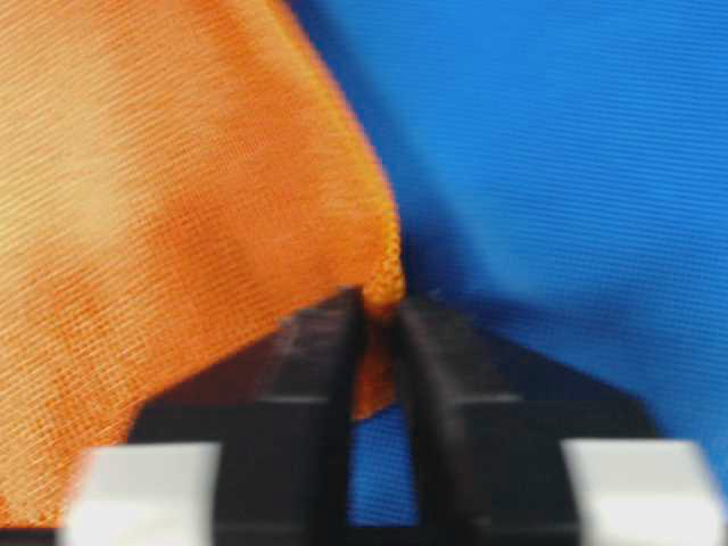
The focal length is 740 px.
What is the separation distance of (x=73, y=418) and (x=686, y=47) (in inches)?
5.98

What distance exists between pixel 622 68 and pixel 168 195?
0.330ft

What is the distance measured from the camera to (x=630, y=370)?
0.14 meters

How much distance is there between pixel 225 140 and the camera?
170 millimetres

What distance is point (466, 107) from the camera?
14.9 cm

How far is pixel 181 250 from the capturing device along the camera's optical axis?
0.553 feet

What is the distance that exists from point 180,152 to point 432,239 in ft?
0.21

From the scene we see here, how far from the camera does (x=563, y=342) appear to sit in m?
0.15

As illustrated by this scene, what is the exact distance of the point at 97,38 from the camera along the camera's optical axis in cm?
17.4

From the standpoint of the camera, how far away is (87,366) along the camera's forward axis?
0.557ft

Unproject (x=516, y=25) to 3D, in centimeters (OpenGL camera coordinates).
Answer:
(3.2, 5.2, -14.9)

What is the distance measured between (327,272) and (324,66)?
4.7 cm

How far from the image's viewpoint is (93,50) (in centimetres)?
17.4

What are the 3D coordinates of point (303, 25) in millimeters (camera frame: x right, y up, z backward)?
(-13, 60, -170)

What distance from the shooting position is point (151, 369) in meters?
0.17

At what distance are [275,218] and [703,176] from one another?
8.9cm

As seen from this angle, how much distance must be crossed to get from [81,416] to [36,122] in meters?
0.07

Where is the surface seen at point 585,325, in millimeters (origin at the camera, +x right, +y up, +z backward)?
(43, -8, -140)
